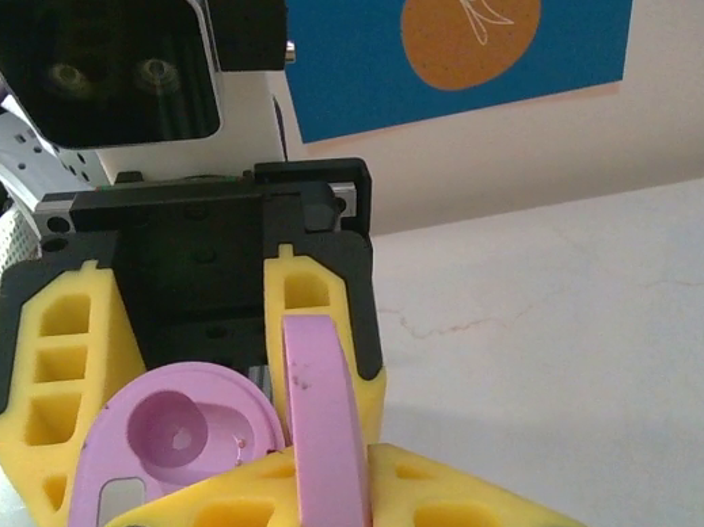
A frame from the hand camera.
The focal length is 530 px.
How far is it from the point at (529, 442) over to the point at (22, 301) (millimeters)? Going straight from the point at (529, 442) to the point at (22, 301) covers 427mm.
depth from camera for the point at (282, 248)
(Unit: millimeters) The point at (282, 248) sits 134mm from the camera.
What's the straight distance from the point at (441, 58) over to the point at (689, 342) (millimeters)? The vector from the point at (441, 58) to the point at (689, 342) has a length of 412mm.
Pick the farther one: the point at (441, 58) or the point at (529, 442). Measured from the camera, the farther of the point at (441, 58) and the point at (529, 442) is the point at (441, 58).
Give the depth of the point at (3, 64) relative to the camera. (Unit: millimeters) Seen from the camera, the point at (3, 64) lies at a depth of 100mm.
